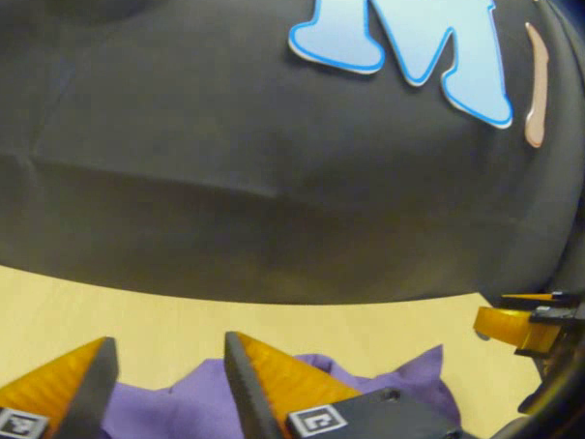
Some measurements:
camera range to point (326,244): 0.428 meters
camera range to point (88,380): 0.084 meters
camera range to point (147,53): 0.261 meters
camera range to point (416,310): 0.547 meters
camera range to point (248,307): 0.434 meters
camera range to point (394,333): 0.464 meters
